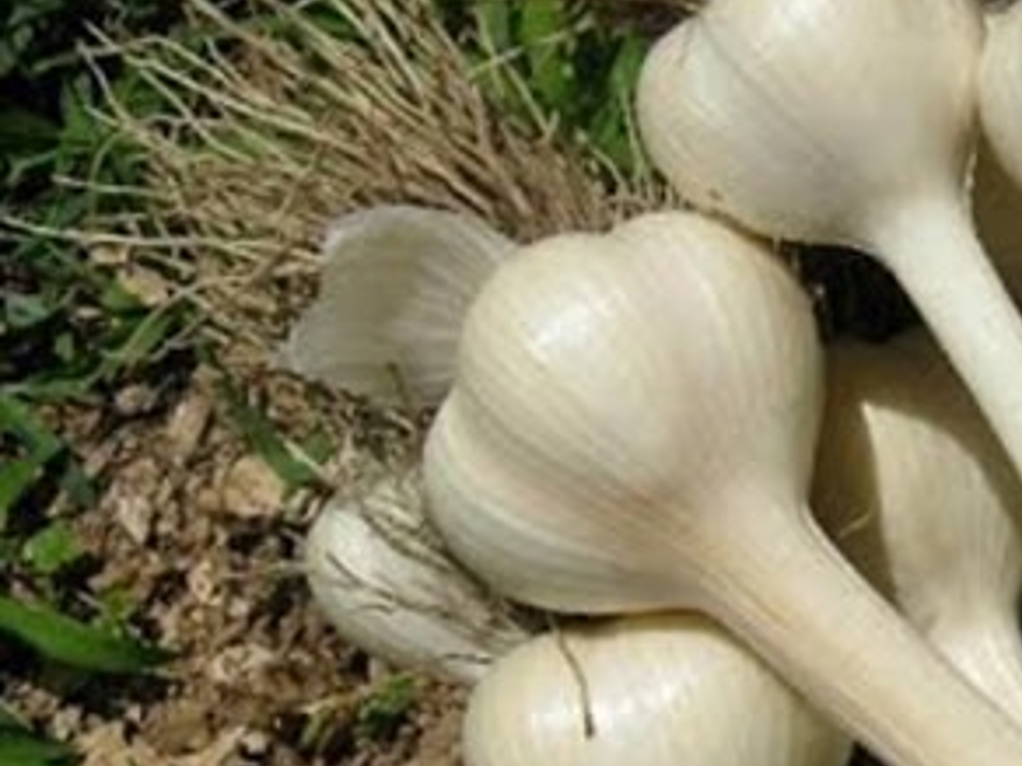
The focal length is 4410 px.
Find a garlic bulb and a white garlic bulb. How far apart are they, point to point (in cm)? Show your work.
Garlic bulb: pixel (614, 410), depth ≈ 62.2 cm
White garlic bulb: pixel (817, 85), depth ≈ 62.8 cm
Difference in the image plane ≈ 5.4 cm
Depth difference = 62.8 − 62.2 = 0.6 cm
Total distance = √(difference in the image plane² + depth difference²) = √(5.4² + 0.6²) = 5.4 cm
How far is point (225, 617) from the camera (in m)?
0.804
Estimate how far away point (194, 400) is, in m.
0.822
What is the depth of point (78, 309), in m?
0.823
